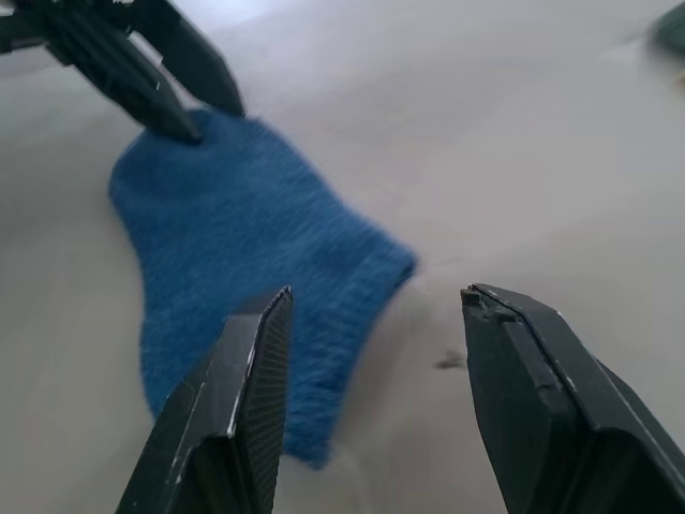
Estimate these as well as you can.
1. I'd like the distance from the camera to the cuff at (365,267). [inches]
approximately 5.8 inches
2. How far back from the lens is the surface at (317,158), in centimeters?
approximately 19.6 centimeters
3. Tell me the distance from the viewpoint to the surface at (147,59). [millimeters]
approximately 181 millimeters
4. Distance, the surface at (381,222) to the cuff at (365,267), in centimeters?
approximately 2.4 centimeters
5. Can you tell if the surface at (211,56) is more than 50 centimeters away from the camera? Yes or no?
no
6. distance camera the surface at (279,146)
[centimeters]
approximately 19.7 centimeters
